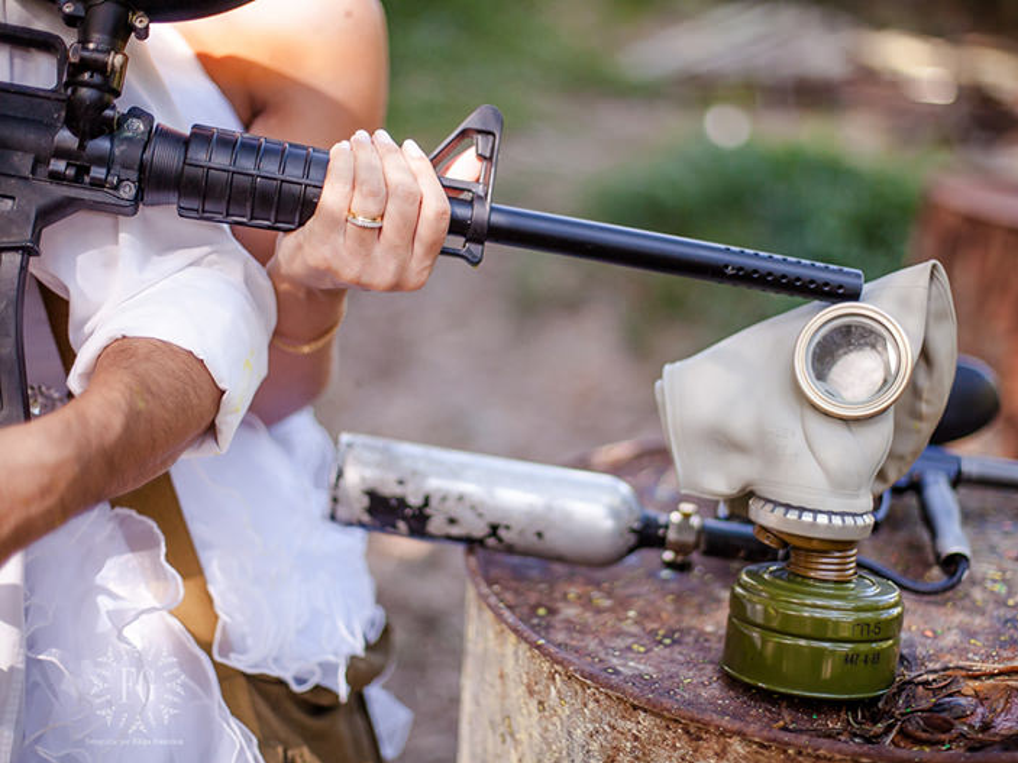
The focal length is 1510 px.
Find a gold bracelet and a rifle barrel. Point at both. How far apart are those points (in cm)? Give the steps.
Gold bracelet: pixel (310, 343), depth ≈ 107.7 cm
Rifle barrel: pixel (659, 254), depth ≈ 93.5 cm
Gap across the image ≈ 24.6 cm
Depth gap = 107.7 - 93.5 = 14.2 cm
Distance = sqrt(gap across the image^2 + depth gap^2) = sqrt(24.6^2 + 14.2^2) = 28.4 cm
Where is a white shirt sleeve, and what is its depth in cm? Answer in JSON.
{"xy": [164, 300], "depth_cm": 89.2}
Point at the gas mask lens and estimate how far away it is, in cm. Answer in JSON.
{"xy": [852, 361], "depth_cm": 92.4}
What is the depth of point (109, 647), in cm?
96.6
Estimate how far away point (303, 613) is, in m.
1.066
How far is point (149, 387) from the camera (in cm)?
83.6
